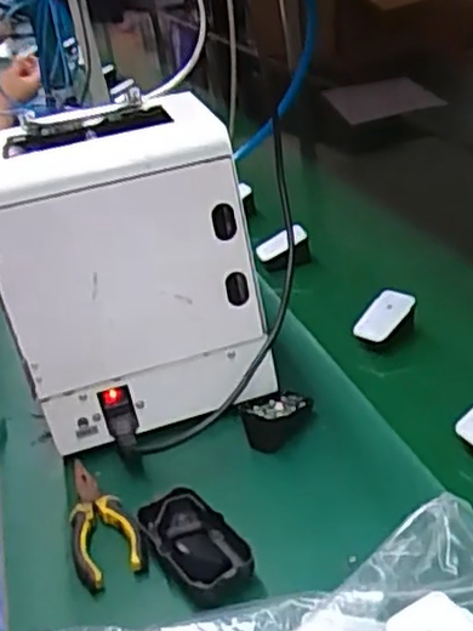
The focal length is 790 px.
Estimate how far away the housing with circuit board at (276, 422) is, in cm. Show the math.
Endpoints: (244, 430), (313, 405)
Physical size ≈ 6.7 cm
Apparent size = √((313 − 244)² + (430 − 405)²) = 73 px
Distance from the camera = focal length × physical size / apparent size = 790 × 6.7 / 73 = 72.5 cm
